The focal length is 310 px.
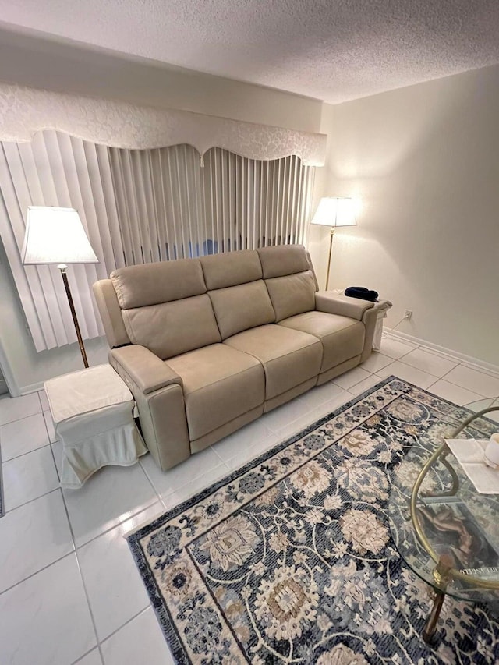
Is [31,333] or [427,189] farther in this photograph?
[427,189]

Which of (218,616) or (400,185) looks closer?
(218,616)

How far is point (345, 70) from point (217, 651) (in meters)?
3.47

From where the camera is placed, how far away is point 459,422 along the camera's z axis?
1.70 meters

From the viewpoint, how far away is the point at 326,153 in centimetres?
352

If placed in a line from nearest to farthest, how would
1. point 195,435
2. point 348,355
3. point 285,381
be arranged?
point 195,435 < point 285,381 < point 348,355

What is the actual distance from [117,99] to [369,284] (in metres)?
2.83

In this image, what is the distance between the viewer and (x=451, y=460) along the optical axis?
4.67 feet

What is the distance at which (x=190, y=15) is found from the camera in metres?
1.65

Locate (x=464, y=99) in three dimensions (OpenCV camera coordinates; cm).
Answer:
(169, -184, 245)

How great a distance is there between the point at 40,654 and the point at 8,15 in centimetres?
290

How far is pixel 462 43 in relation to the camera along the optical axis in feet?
6.37

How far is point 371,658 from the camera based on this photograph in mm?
1044

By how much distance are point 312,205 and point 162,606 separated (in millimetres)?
3707

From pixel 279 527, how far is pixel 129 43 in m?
2.93

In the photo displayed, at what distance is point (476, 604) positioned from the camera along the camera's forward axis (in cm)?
118

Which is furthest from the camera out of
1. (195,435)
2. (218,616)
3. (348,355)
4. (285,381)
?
(348,355)

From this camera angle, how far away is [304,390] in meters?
2.33

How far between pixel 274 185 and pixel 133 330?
2152 millimetres

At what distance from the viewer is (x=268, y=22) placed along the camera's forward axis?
1724 millimetres

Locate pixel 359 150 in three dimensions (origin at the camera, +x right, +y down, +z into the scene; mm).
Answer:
(1146, -1900, 3252)

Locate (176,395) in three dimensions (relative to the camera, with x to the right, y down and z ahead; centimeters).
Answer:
(-38, 33, 161)
